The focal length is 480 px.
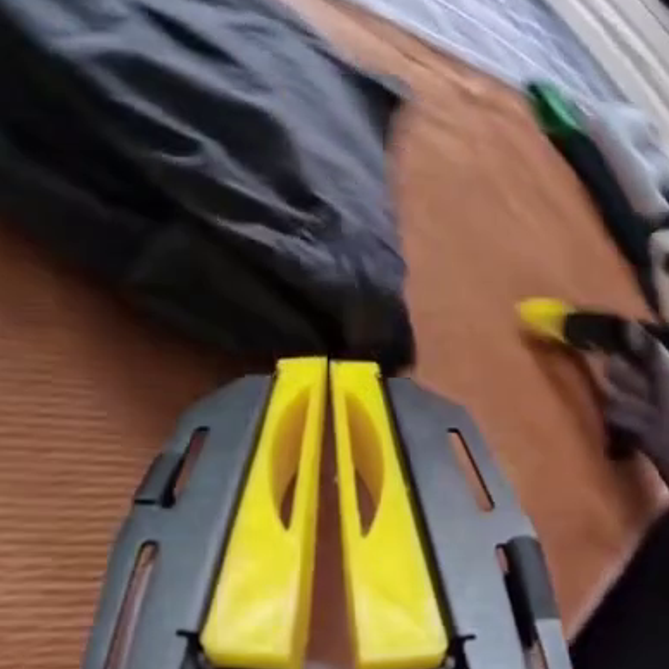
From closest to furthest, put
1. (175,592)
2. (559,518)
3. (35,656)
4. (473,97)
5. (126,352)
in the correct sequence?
(175,592)
(35,656)
(126,352)
(559,518)
(473,97)

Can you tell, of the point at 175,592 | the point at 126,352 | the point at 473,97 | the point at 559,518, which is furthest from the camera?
the point at 473,97

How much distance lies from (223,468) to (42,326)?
146mm

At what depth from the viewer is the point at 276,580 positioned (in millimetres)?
69

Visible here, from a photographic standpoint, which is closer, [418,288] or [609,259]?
[418,288]

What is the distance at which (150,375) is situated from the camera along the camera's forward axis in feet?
0.68

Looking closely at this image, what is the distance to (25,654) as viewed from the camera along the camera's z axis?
126 mm

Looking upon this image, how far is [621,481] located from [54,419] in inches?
19.92

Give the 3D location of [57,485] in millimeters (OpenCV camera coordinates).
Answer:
(-107, 57, 163)

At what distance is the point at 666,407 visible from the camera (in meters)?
0.38

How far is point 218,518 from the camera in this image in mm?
77

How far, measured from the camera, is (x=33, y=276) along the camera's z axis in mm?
192

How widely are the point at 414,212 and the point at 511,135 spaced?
41.2cm

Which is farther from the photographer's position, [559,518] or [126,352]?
[559,518]

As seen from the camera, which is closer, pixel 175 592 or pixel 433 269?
pixel 175 592

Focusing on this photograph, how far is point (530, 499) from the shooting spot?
1.102ft

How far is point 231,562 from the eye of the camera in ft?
0.23

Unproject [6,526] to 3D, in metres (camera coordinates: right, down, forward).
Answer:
(-0.120, 0.068, 0.143)

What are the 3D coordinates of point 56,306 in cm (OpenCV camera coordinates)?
(-12.2, -1.4, 19.3)

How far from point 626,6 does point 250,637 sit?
215.2 centimetres

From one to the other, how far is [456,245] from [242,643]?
0.42m

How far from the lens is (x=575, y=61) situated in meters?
1.56

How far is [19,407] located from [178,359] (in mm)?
76
